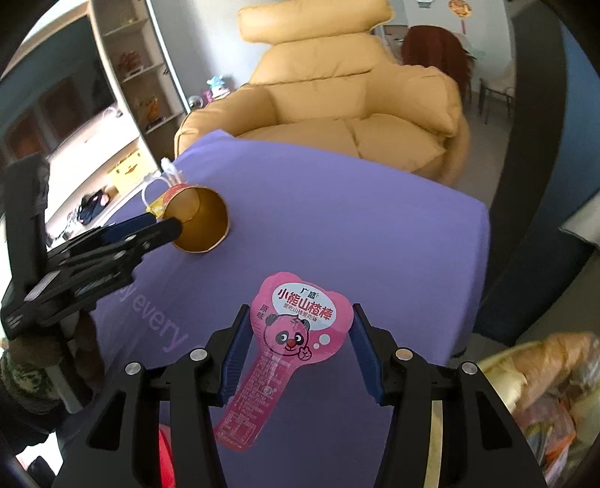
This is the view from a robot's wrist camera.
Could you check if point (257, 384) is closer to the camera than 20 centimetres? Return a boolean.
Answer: true
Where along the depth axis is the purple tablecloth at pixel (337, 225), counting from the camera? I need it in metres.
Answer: roughly 0.220 metres
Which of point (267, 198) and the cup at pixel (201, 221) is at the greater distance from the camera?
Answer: point (267, 198)
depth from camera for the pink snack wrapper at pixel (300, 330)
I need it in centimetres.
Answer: roughly 10.9 centimetres
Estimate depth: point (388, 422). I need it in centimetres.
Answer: roughly 10.7 centimetres
